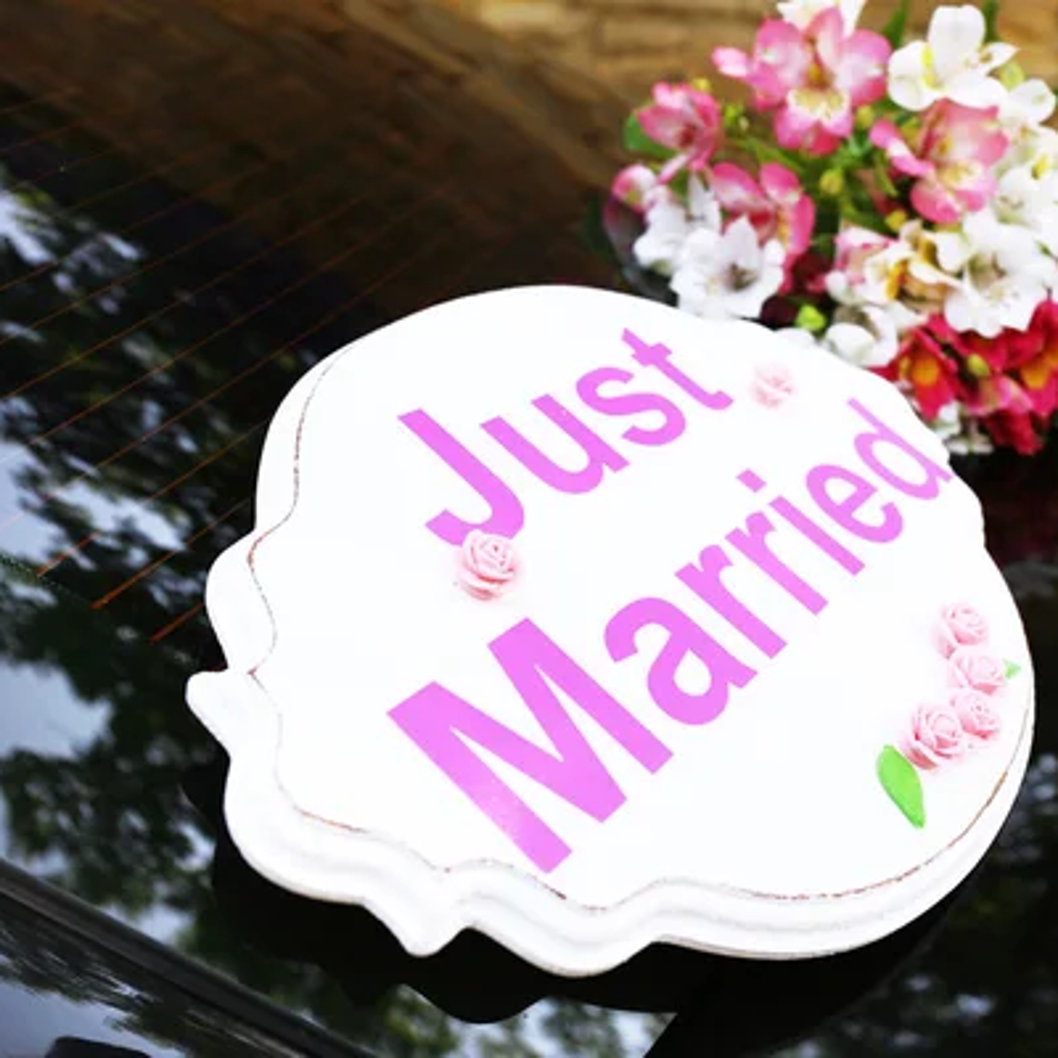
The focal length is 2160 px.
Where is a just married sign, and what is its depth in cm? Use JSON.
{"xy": [609, 638], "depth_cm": 68.8}
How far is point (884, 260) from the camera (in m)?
0.881
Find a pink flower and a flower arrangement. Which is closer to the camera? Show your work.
Pink flower: pixel (948, 160), depth ≈ 88.6 cm
Flower arrangement: pixel (948, 710), depth ≈ 70.8 cm
Compare the depths: 70.8 < 88.6
Closer: flower arrangement
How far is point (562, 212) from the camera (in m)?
0.944
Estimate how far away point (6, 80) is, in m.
0.846
